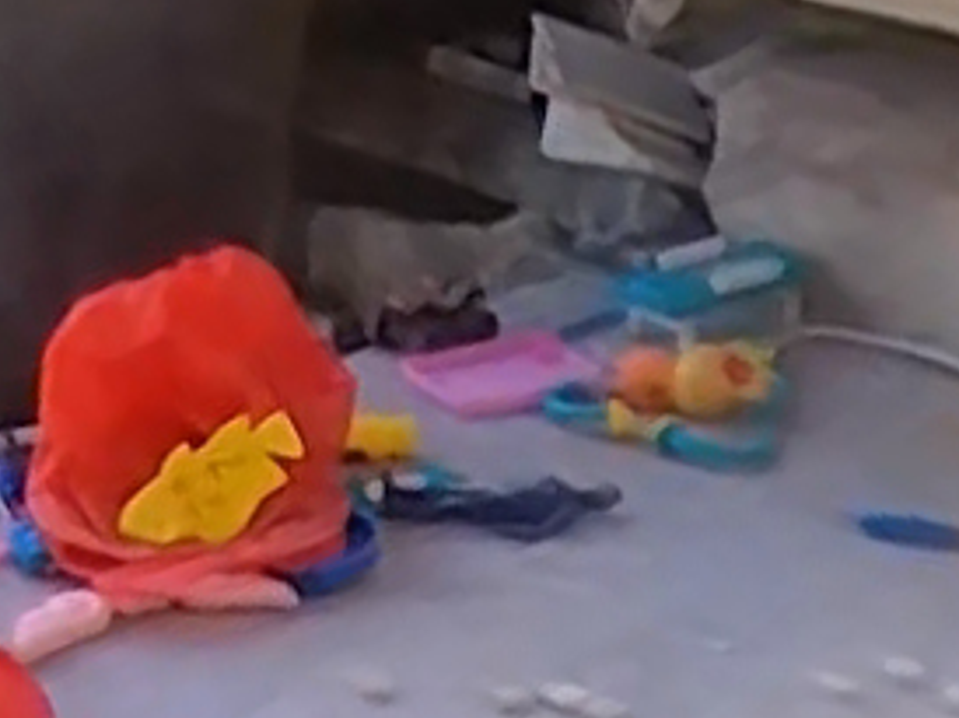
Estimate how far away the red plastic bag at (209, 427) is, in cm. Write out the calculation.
Opposite edges: (209, 249), (207, 602)
Actual size: about 18.3 cm
Size in pixels = sqrt((209 - 207)^2 + (602 - 249)^2) = 353 px
Focal length: about 2020 px
Depth = focal length * actual size / size in pixels = 2020 * 18.3 / 353 = 104.7 cm
